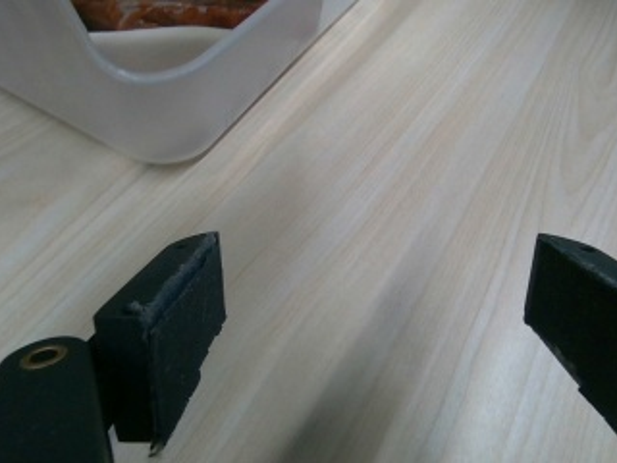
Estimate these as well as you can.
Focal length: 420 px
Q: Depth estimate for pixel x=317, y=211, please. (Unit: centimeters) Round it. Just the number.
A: 17
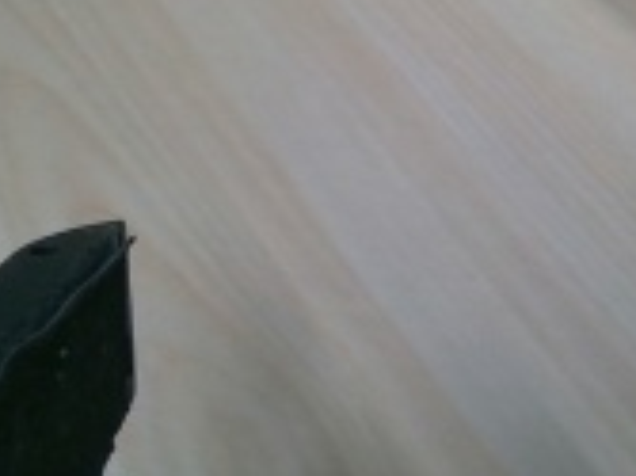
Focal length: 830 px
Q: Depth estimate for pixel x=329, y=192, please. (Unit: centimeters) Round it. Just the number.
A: 16
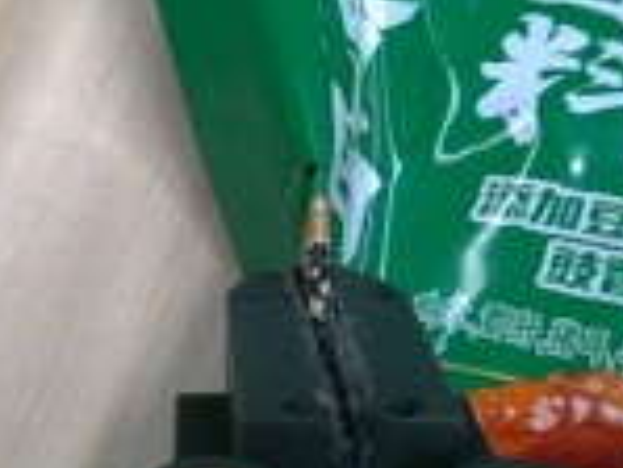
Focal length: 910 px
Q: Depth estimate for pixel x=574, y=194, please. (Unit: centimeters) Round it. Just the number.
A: 11
